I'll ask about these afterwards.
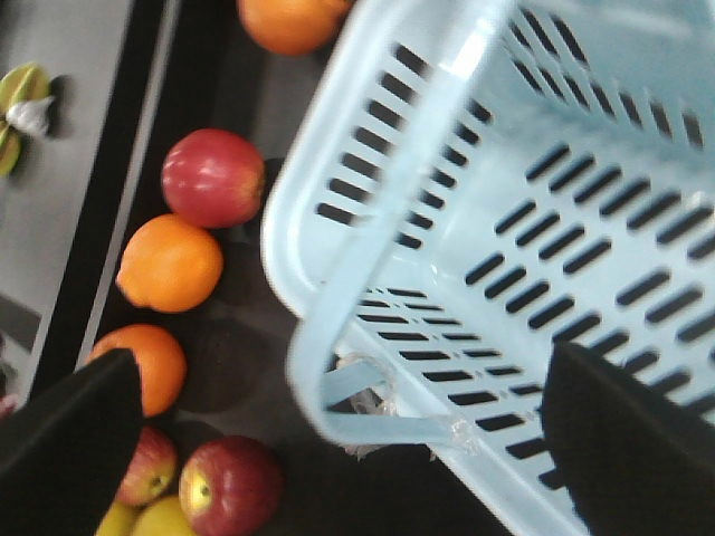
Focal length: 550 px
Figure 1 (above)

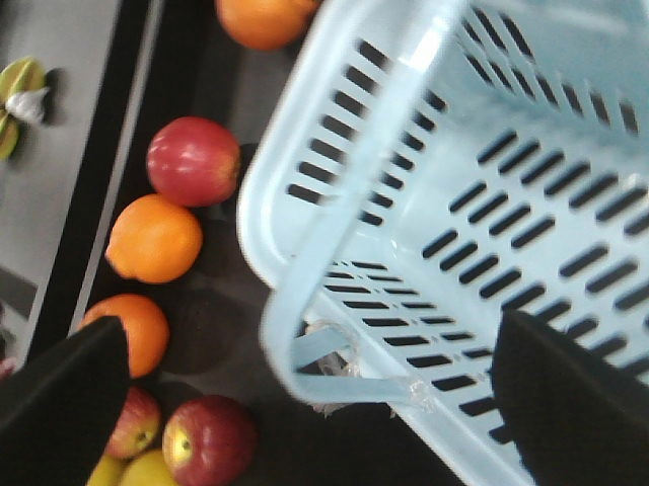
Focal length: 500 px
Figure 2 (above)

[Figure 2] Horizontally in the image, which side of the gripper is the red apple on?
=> left
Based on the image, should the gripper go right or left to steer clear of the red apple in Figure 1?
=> right
